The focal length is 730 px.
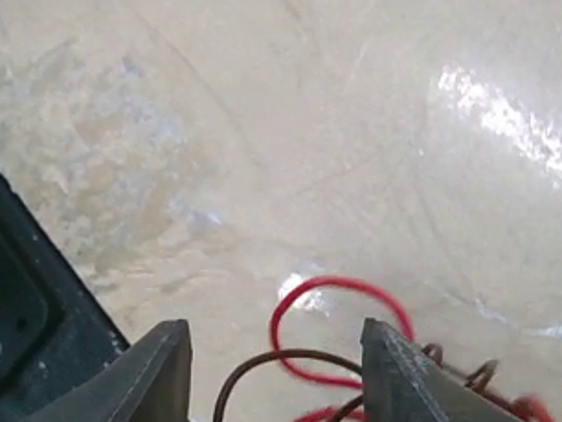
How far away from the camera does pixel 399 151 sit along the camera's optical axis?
10.07 inches

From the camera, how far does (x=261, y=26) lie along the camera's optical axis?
0.976ft

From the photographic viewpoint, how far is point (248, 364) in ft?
0.858

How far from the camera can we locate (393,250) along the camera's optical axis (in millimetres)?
247

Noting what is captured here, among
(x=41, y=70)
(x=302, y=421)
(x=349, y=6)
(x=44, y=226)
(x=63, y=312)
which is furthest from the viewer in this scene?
(x=41, y=70)

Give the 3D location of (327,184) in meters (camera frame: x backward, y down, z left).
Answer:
(-0.265, -0.009, -0.017)

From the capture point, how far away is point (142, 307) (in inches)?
11.41

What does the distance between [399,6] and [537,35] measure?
0.173 ft

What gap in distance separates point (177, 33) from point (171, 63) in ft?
0.045

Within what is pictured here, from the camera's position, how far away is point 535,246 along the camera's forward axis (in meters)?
0.226

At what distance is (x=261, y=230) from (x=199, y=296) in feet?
0.118

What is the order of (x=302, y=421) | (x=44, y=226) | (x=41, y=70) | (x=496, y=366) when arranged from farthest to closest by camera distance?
(x=41, y=70), (x=44, y=226), (x=302, y=421), (x=496, y=366)

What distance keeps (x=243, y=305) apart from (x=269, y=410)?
0.131ft

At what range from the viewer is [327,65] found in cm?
27.8

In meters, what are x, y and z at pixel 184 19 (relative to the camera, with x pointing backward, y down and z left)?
(-0.318, -0.083, 0.042)

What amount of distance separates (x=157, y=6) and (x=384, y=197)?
146 millimetres

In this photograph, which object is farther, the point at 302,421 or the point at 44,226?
the point at 44,226

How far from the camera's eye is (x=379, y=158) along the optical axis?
259 mm

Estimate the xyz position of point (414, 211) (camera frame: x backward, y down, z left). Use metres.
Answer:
(-0.247, 0.001, -0.045)

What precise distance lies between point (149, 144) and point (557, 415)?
0.192 metres

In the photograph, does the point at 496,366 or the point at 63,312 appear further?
the point at 63,312

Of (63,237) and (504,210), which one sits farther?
(63,237)

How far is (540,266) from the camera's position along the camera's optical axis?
0.734ft
